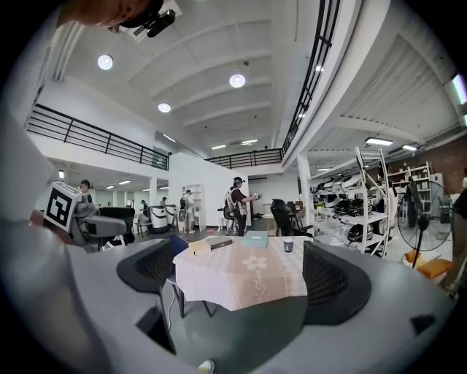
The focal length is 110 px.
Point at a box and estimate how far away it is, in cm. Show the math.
Location: (255, 237)
Edges: (243, 239), (268, 239)
Span in the image = 268 − 243 = 25 px
Real span ≈ 23.6 cm
Distance = focal length × real span ÷ span in the image = 110 × 23.6 ÷ 25 = 103.8 cm
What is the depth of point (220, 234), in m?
3.61
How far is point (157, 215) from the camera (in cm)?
359.0
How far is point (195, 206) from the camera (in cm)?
450.0
